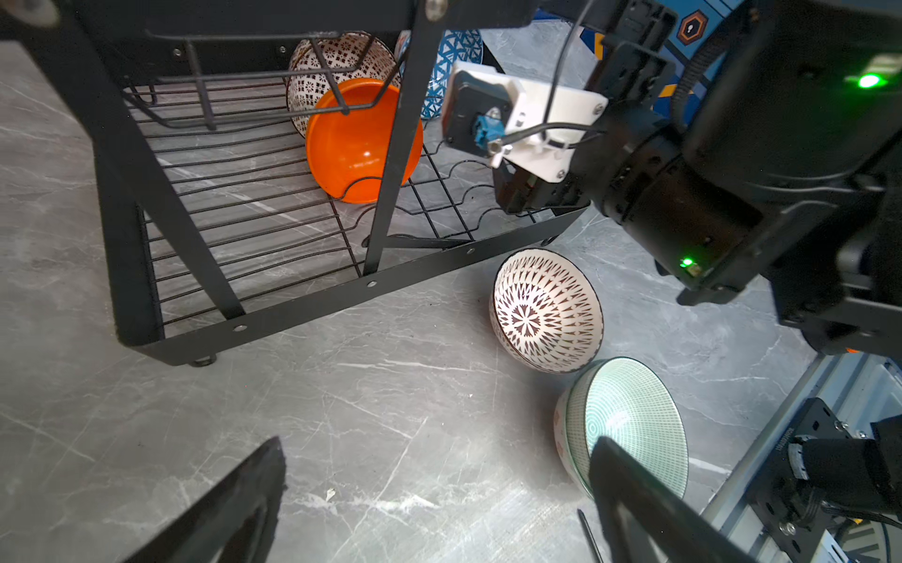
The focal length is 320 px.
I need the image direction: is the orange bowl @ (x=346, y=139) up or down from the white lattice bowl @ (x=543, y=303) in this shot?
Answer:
up
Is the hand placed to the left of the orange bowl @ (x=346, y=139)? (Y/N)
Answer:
N
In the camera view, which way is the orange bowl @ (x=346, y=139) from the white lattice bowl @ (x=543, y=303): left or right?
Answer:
left
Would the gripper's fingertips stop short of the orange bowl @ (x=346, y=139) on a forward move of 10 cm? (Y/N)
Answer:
Y
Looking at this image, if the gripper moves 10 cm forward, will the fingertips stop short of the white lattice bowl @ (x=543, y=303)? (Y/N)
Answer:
Y
